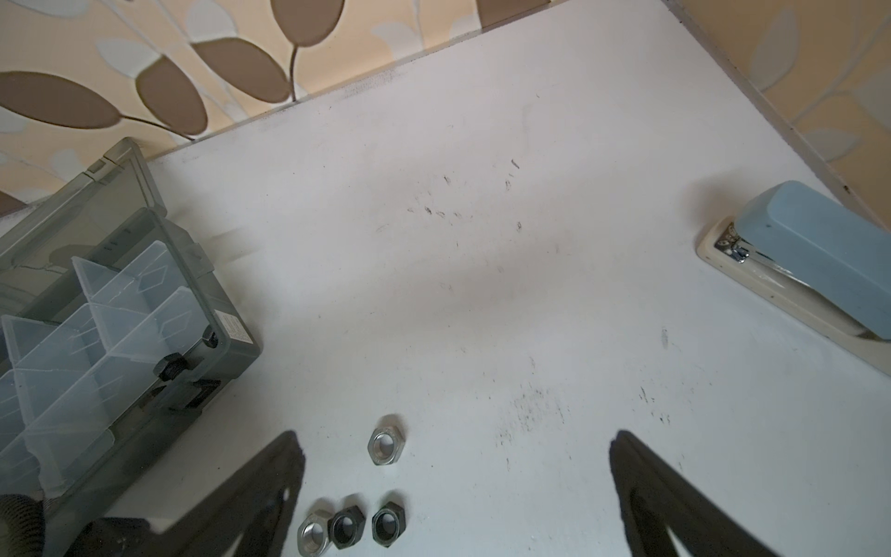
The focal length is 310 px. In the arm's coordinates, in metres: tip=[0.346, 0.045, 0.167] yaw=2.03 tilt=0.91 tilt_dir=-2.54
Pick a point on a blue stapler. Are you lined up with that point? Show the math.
Blue stapler: pixel (809, 261)
Going straight down, the gripper lands at: (493, 437)
Error right in the picture ≈ 0.201 m
Error up in the picture ≈ 0.093 m
Picture right, in the arm's axes = (cos(yaw), sin(yaw)) = (cos(2.03), sin(2.03)) = (-0.443, 0.896)
Picture up, in the arm's axes = (-sin(yaw), cos(yaw)) = (-0.896, -0.443)
Move = error right × picture right + error up × picture up = 0.201 × (-0.443, 0.896) + 0.093 × (-0.896, -0.443) = (-0.172, 0.139) m
Goal = tip + move = (0.346, 0.045) + (-0.172, 0.139) = (0.174, 0.184) m
Length of the move = √((-0.172)² + 0.139²) = 0.221 m
Lined up (within 0.02 m)? 0.221 ≥ 0.02, so no
